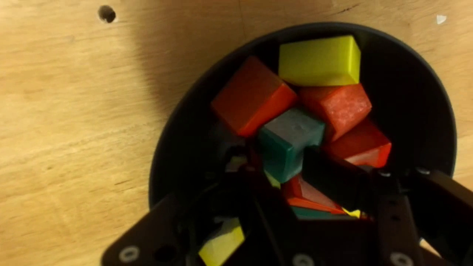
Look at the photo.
Would a small pan to the right move the yellow block near 319,62 closer to the edge of the picture?
A: yes
B: no
B

If this photo were rotated 90 degrees counterclockwise, would the bowl near 417,103 end up nearer the bottom or top?
A: bottom
B: top
B

